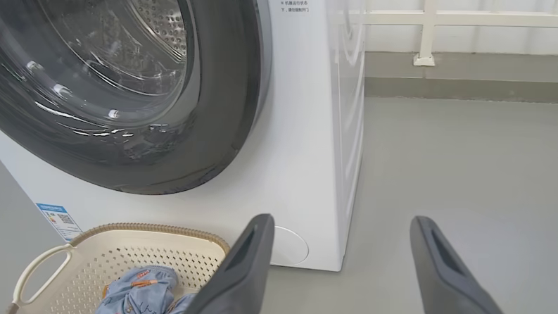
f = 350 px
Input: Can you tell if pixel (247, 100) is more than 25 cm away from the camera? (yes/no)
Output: Yes.
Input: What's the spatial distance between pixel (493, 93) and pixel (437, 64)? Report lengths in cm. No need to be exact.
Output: 20 cm.
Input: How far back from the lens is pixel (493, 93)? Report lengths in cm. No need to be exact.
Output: 100 cm.
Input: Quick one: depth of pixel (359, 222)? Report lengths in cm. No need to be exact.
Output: 69 cm.
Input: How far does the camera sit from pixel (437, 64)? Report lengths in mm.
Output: 1097 mm.
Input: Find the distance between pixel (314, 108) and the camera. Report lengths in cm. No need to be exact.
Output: 41 cm.
